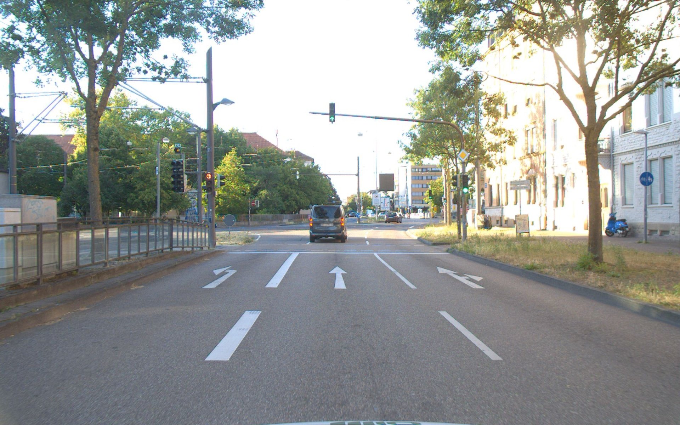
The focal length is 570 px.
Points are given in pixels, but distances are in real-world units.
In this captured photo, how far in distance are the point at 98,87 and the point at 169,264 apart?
15.6 feet

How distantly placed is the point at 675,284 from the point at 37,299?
11058mm

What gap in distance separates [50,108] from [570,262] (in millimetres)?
24686

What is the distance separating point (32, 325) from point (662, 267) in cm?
1365

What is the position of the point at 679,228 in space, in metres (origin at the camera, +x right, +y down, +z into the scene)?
(14.43, 0.80, 24.68)

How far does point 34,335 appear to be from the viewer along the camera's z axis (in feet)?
24.0

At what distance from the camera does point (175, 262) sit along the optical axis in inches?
634

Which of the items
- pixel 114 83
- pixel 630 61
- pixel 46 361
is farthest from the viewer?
pixel 114 83

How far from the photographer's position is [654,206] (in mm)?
26624

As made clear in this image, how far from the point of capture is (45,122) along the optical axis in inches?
1084

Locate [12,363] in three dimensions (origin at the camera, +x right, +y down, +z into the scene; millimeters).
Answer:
(-3451, 1532, 5931)

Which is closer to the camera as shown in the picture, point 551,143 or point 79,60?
point 79,60

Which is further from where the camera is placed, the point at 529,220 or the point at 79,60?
the point at 529,220

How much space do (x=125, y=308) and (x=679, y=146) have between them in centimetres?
2401

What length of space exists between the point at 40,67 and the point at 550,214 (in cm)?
3288

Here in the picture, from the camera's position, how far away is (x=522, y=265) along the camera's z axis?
15.5 m

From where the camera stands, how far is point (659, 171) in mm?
26202

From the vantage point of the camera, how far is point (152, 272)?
530 inches

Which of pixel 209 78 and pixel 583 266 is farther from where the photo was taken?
pixel 209 78

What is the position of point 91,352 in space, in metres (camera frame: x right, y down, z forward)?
(-2.83, 1.53, 6.37)

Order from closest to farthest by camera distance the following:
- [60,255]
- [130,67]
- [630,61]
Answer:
[60,255] → [630,61] → [130,67]

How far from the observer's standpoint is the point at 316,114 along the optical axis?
25.7 meters

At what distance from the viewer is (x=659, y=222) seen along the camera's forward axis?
26.2 m
